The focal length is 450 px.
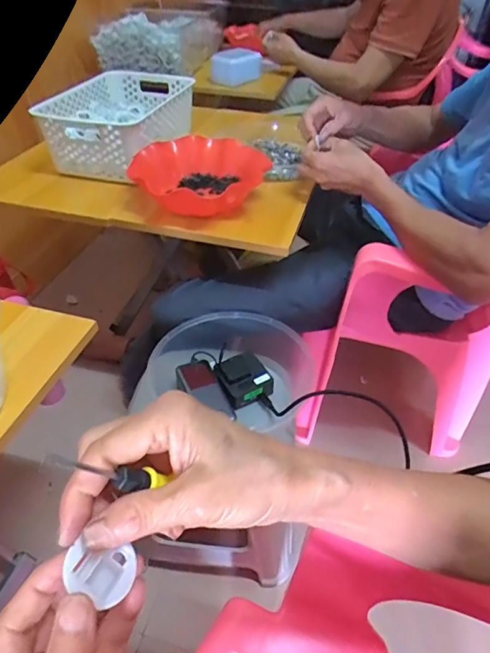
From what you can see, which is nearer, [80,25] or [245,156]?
[245,156]

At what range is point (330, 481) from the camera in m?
0.232

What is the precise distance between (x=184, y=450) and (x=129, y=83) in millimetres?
995

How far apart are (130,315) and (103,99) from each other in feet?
1.638

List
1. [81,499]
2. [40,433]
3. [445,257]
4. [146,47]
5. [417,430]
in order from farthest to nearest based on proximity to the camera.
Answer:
[146,47], [417,430], [40,433], [445,257], [81,499]

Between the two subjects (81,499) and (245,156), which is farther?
(245,156)

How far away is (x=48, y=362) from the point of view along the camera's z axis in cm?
51.5

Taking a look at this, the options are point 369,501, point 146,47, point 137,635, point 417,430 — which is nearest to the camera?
point 369,501

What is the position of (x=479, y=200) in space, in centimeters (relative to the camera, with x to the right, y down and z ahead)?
(34.9, -18.7, 66.5)

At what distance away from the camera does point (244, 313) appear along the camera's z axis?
719 mm

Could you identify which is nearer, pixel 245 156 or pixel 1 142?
pixel 245 156

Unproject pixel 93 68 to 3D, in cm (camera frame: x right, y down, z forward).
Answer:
(-47.0, -80.2, 139.1)

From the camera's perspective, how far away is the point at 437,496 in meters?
0.278

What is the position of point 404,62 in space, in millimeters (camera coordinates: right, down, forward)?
(430, -713, 1207)

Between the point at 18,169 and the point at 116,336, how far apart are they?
46.1cm

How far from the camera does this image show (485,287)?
0.583m

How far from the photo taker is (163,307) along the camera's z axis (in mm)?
737

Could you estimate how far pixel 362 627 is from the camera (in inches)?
18.29

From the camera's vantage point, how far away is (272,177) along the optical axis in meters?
0.860

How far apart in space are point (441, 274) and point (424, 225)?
73 millimetres

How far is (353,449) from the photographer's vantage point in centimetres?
101.4

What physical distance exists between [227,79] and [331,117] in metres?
0.732

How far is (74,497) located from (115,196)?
29.61 inches
